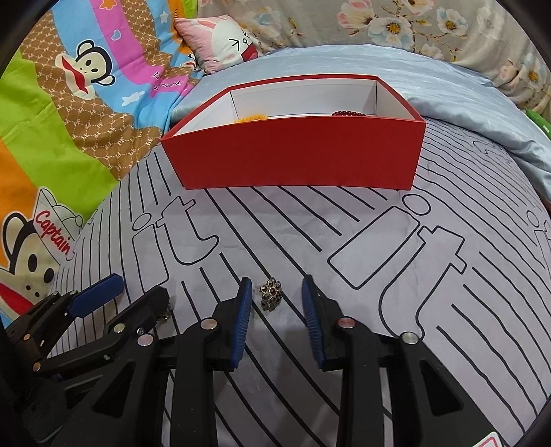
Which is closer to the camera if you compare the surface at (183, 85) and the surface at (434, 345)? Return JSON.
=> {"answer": "surface at (434, 345)"}
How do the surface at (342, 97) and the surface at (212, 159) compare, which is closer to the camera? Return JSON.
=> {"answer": "surface at (212, 159)"}
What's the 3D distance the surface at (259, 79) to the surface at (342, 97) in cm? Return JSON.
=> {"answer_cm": 23.2}
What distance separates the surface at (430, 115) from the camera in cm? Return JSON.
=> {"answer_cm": 23.7}
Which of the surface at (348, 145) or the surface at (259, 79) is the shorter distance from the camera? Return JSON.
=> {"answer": "surface at (348, 145)"}
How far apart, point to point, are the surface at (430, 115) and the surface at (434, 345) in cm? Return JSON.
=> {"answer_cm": 33.3}
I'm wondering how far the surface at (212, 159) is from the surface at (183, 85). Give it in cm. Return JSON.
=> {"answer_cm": 46.8}
